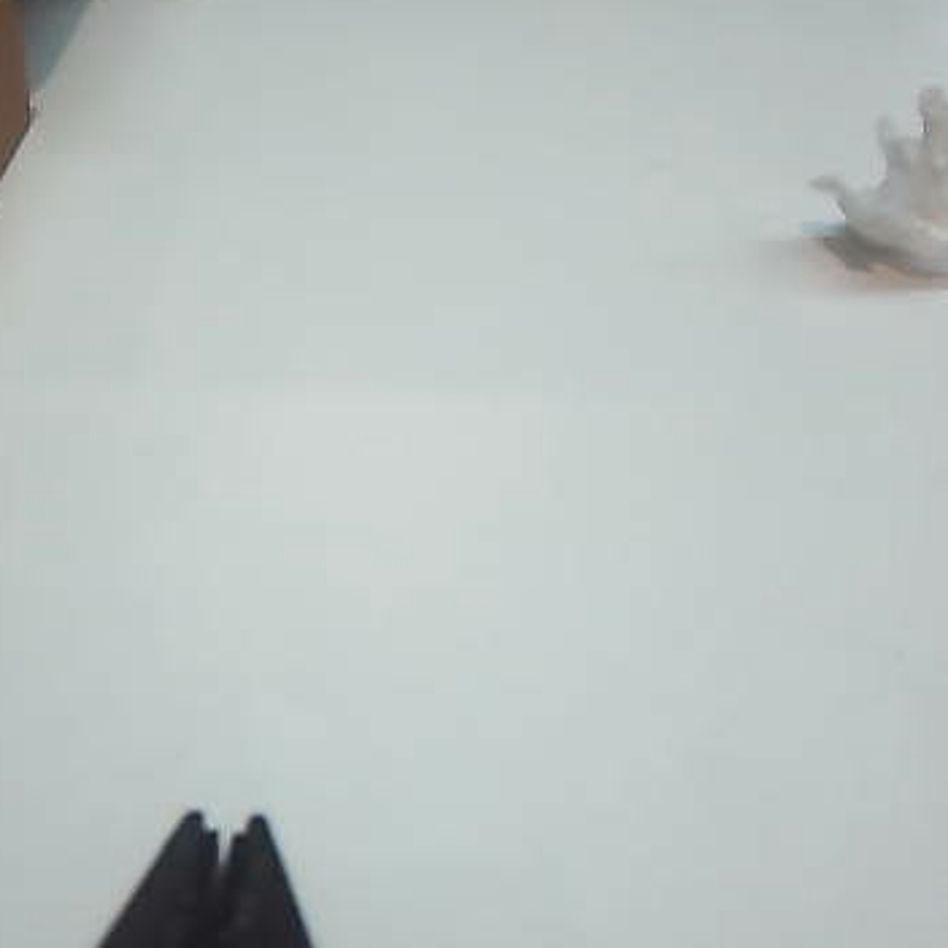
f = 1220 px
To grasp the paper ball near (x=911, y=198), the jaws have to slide right.
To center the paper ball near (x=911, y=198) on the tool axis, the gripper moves 7.2 inches to the right and 2.8 inches down.
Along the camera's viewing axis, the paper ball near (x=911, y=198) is 15.3 inches out.
